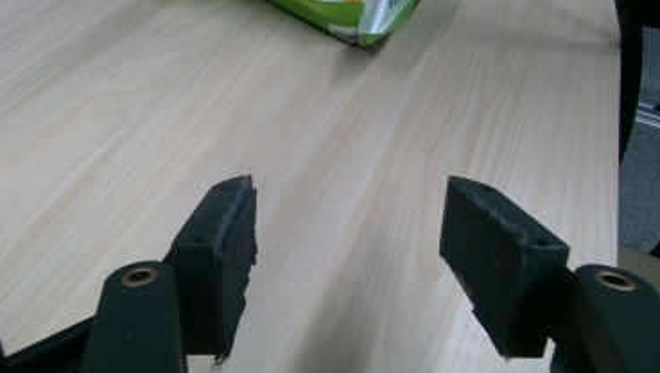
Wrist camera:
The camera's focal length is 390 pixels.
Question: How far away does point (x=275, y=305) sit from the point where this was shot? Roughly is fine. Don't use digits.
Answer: Fifteen centimetres.

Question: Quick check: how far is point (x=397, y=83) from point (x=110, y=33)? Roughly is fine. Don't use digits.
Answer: Eighteen centimetres.

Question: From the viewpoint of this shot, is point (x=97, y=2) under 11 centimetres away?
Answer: No.

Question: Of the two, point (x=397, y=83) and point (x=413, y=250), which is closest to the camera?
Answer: Point (x=413, y=250).

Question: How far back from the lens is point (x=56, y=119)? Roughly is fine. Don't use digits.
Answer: Nineteen centimetres.

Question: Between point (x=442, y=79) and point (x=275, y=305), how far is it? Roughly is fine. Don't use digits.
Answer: Sixteen centimetres.

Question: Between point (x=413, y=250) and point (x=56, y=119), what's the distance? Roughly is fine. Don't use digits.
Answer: Nineteen centimetres.

